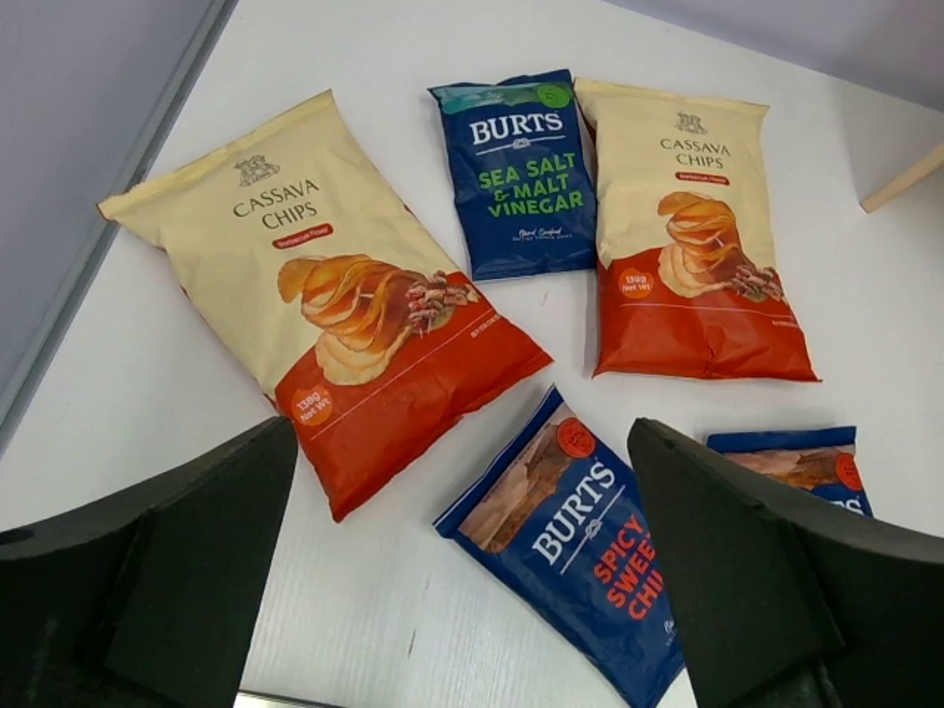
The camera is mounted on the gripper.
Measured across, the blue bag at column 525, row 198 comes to 111 millimetres.
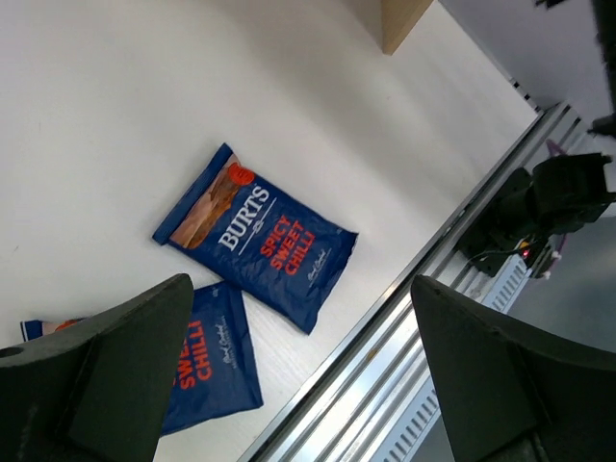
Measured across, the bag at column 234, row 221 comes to 117 millimetres.
